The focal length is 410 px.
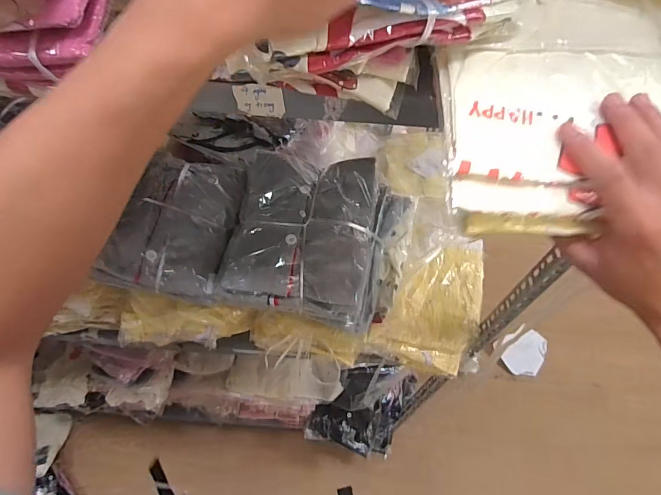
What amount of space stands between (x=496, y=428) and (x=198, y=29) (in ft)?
6.276

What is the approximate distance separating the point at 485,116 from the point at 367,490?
167.8 centimetres

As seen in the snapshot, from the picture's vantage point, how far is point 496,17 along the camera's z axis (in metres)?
0.308

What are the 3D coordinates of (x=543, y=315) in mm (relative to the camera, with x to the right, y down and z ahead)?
(940, 303, 1871)

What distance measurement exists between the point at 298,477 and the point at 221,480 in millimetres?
301

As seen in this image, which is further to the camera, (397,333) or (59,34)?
(397,333)

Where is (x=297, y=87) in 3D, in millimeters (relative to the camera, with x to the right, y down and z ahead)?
(-28, -131, 330)

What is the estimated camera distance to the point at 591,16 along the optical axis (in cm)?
34.7

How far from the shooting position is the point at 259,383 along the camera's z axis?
120.9 cm

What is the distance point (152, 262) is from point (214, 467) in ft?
4.129

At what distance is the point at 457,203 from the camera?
0.290 meters

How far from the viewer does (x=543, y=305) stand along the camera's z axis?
1.863 metres

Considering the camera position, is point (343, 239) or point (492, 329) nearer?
point (343, 239)

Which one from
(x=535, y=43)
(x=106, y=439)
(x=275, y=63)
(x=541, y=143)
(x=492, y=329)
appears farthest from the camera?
(x=106, y=439)

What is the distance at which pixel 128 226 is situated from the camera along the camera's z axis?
27.36 inches

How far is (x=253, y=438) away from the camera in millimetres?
1623

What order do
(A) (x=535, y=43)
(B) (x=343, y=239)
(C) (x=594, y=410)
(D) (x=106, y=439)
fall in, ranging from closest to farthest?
(A) (x=535, y=43) < (B) (x=343, y=239) < (D) (x=106, y=439) < (C) (x=594, y=410)

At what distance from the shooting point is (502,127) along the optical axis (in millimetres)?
301

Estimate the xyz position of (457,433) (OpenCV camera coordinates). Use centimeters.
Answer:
(52.2, 77.0, 172.3)

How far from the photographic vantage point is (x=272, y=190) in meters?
0.706

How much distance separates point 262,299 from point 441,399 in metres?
1.367

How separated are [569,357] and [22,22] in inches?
81.80

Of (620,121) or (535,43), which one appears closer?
(620,121)
